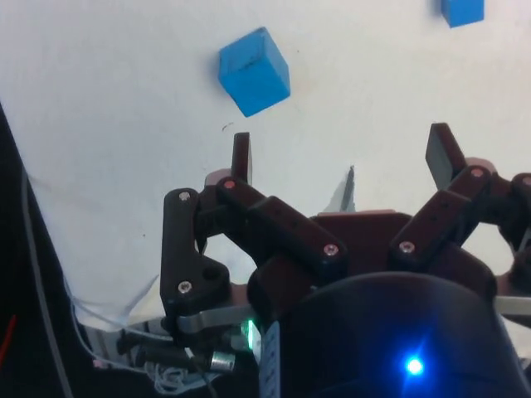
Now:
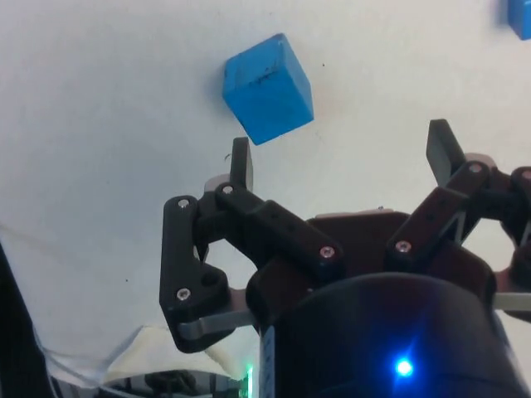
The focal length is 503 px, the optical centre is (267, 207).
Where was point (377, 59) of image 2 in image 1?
[341, 45]
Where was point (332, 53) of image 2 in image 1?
[304, 41]
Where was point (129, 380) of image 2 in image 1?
[146, 323]
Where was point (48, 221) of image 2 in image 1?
[78, 186]
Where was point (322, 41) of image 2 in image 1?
[296, 32]
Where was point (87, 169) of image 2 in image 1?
[110, 141]
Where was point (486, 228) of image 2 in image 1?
hidden
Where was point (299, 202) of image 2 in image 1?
[284, 164]
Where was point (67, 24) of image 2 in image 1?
[94, 25]
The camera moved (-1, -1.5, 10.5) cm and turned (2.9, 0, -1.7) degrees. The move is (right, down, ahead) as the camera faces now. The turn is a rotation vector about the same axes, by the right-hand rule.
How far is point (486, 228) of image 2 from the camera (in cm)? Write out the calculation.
Same point in image 1: hidden, so can't triangulate
Depth ≈ 50.9 cm
